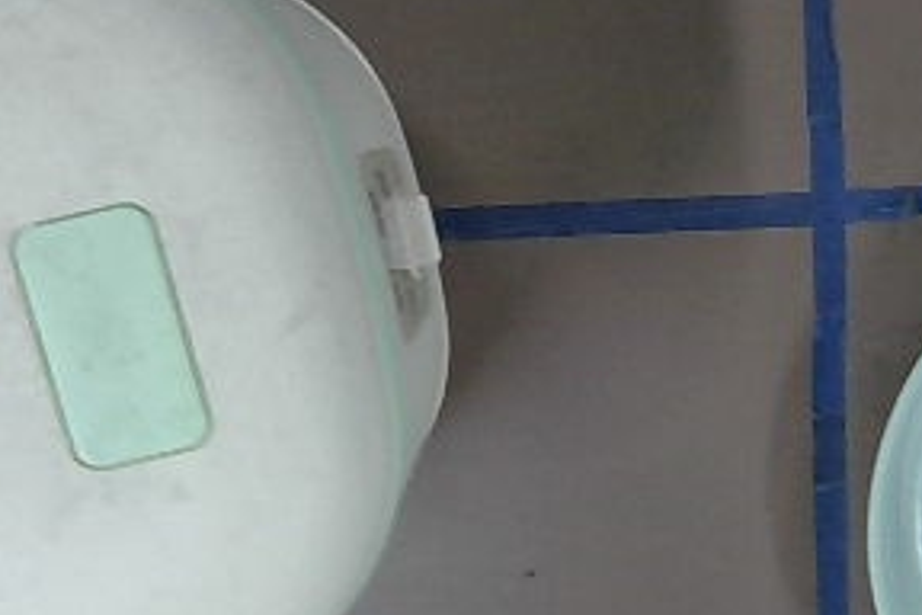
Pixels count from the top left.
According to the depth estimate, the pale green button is 10.3 inches from the camera.
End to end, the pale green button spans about 1.8 inches.
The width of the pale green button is 1.0 inches.
